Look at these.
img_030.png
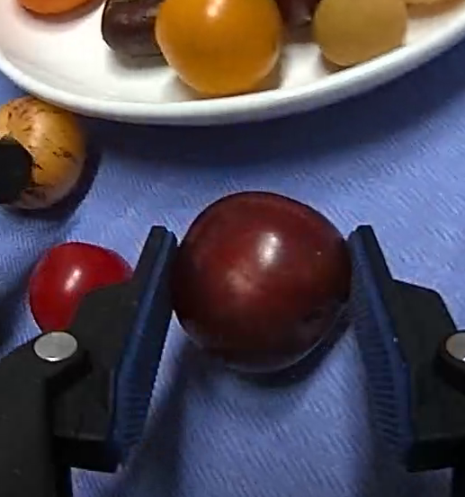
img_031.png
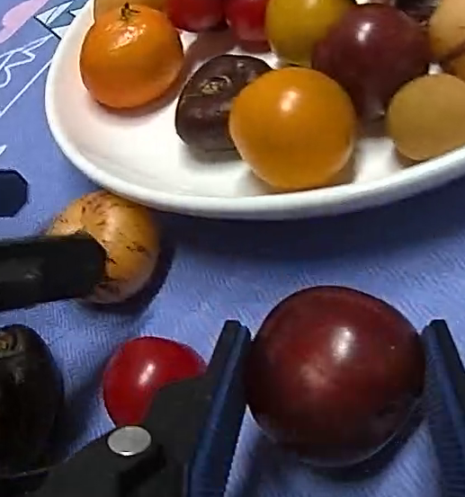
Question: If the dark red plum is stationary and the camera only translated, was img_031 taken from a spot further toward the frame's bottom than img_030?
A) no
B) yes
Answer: A

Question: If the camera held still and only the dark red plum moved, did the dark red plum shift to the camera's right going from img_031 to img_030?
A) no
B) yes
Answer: A

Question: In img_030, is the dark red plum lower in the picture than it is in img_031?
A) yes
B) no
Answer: B

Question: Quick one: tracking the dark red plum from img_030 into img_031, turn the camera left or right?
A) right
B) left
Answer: A

